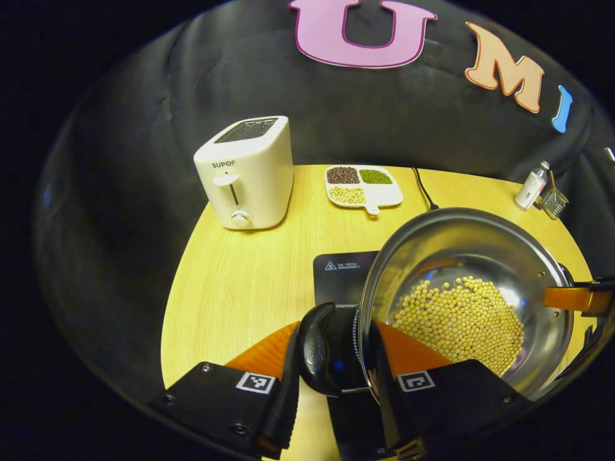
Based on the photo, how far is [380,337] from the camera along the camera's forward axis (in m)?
0.102

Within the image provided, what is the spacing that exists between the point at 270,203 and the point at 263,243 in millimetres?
76

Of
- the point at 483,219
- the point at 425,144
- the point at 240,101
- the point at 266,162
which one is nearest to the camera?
the point at 483,219

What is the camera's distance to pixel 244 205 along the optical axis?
0.982ft

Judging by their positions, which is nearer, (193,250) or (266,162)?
(266,162)

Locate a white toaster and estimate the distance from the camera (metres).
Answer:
(245, 171), 0.254 metres

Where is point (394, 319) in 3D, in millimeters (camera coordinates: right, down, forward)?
(83, 100, 171)

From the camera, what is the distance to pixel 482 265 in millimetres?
180

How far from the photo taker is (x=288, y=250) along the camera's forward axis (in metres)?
0.314

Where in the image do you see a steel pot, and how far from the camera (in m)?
(503, 256), 0.163 m

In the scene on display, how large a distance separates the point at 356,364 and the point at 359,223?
267 millimetres

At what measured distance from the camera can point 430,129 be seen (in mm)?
371

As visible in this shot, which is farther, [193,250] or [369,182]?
[369,182]

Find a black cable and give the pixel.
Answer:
(420, 184)

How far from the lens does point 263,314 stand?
0.244 meters

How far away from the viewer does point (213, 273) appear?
294mm

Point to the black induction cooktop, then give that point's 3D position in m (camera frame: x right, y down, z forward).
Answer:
(343, 272), at (0.039, 0.054, 0.225)

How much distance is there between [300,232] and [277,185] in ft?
0.314

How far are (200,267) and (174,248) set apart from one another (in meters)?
0.371

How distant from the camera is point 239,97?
348 millimetres

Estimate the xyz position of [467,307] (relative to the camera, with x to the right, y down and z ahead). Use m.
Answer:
(0.175, 0.100, 0.162)
